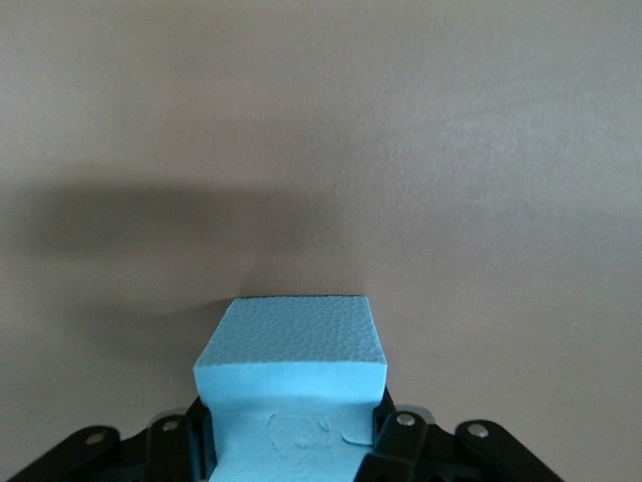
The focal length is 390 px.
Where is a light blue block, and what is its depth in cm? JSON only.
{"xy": [291, 371], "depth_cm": 11.3}
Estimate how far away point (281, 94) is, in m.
0.161
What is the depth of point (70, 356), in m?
0.180
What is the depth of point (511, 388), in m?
0.182
